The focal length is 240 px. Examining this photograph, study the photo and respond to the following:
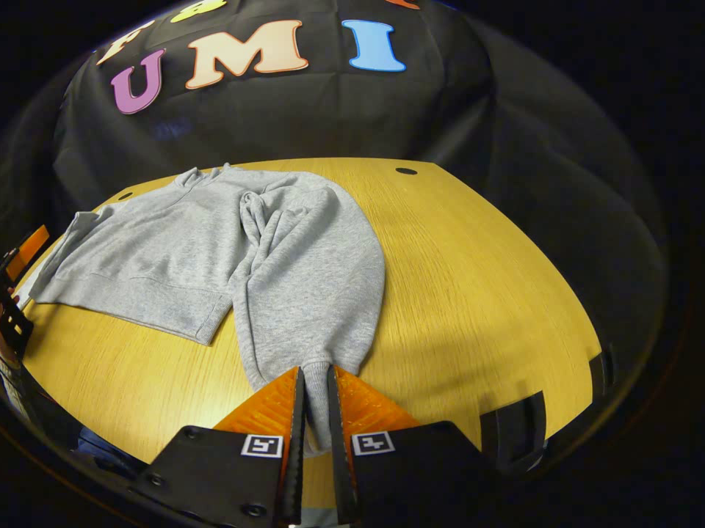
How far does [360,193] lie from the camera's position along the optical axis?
16.46 inches

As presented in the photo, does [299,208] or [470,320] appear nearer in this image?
[470,320]

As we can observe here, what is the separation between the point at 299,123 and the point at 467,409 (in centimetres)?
75.9

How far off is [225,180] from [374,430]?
21.59 inches

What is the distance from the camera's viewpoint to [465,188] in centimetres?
48.5

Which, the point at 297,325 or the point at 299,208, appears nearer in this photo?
the point at 297,325

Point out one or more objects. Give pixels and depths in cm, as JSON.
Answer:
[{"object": "sleeve cuff", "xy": [314, 381], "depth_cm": 12.2}]

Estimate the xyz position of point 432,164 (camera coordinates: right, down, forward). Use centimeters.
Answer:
(25.5, -34.1, 63.5)

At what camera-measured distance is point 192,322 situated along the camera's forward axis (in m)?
0.18

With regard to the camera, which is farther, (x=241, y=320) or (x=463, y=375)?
(x=241, y=320)

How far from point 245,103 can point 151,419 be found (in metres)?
0.79

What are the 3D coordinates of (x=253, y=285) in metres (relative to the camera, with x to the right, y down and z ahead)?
(-0.094, 0.024, 0.211)

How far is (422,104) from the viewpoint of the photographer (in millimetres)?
529

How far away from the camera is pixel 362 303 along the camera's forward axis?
0.19 meters

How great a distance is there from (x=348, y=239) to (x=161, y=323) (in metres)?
0.24

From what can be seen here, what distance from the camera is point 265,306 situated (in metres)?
0.20

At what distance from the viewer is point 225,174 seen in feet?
1.52

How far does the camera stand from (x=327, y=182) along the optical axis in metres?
0.40
